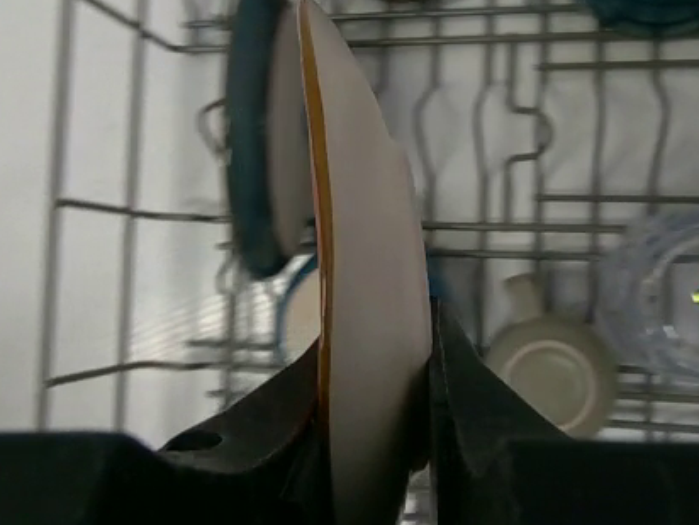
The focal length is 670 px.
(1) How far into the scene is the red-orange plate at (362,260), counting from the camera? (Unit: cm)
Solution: 10.4 centimetres
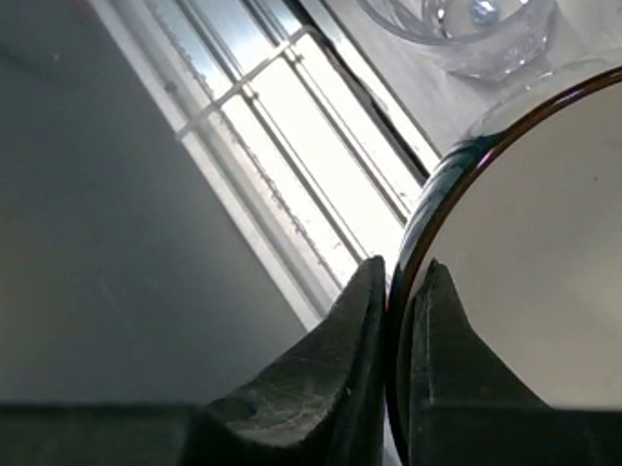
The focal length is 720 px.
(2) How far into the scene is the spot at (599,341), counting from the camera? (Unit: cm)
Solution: 17.1 centimetres
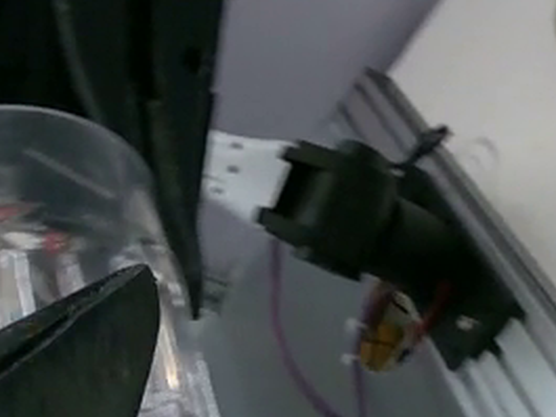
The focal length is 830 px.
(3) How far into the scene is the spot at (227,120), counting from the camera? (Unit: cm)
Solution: 88.0 centimetres
